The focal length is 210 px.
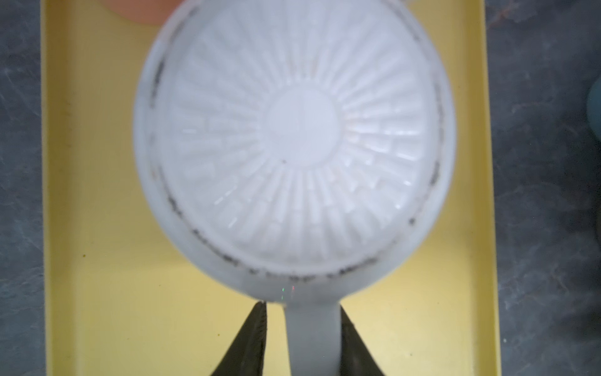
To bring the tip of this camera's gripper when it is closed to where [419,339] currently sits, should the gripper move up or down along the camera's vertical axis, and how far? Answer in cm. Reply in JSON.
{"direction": "down", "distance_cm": 4.4}

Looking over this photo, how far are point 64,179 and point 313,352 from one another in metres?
0.167

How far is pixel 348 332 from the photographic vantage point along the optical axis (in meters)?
0.072

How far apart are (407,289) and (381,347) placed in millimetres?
41

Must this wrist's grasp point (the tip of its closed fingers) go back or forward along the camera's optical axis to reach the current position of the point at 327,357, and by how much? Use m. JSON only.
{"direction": "back", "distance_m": 0.030}

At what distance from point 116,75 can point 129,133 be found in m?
0.035

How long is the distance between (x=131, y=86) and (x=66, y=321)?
0.138 m

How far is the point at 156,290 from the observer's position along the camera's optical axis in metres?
0.132

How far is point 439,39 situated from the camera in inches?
5.78

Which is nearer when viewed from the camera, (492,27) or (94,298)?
(94,298)

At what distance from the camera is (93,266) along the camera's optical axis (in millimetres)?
130

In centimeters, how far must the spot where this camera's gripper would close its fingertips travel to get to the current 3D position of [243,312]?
5.9

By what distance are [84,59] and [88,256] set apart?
0.114m

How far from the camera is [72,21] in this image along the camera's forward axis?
0.425ft

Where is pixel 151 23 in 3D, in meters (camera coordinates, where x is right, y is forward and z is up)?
(-0.092, 0.132, 0.099)

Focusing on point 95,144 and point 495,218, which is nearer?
point 95,144

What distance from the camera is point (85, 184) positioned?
0.426 feet

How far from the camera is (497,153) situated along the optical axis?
0.502 feet

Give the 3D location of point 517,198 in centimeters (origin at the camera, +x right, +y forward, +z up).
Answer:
(16.1, 15.3, -0.5)

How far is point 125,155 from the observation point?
13.2 cm

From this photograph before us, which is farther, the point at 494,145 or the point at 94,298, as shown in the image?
the point at 494,145

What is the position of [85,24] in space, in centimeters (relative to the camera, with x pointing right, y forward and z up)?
(-13.2, 13.0, 9.7)

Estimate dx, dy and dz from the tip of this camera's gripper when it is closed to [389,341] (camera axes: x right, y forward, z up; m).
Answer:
(0.063, 0.048, -0.044)

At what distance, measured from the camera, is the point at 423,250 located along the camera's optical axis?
0.144m
